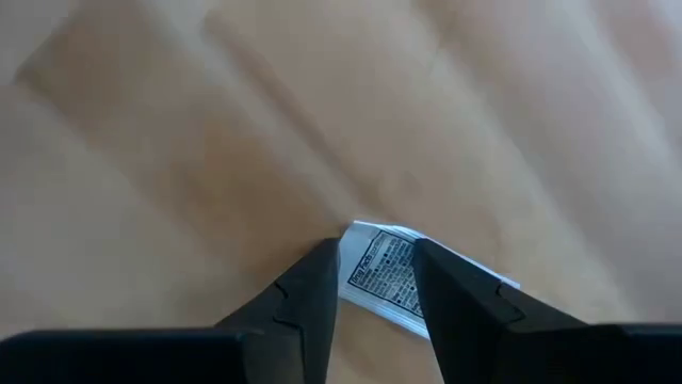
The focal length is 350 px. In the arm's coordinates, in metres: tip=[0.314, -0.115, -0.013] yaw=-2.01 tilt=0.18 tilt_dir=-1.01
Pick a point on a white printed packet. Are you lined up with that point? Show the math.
White printed packet: pixel (385, 271)
Going straight down, the gripper lands at: (380, 249)
Offset right in the image ~ 0.000 m
Offset up in the image ~ -0.005 m
Image right, in the arm's axes = (cos(yaw), sin(yaw)) = (cos(-2.01), sin(-2.01)) = (-0.425, -0.905)
Image up, in the arm's axes = (-sin(yaw), cos(yaw)) = (0.905, -0.425)
Move = offset right * image right + offset up * image up = 0.000 * (-0.425, -0.905) + (-0.005) * (0.905, -0.425) = (-0.005, 0.002) m
Target = tip + move = (0.314, -0.115) + (-0.005, 0.002) = (0.309, -0.113) m
Distance to move = sqrt((-0.005)**2 + 0.002**2) = 0.005 m
Lined up (within 0.02 m)? 0.005 < 0.02, so yes
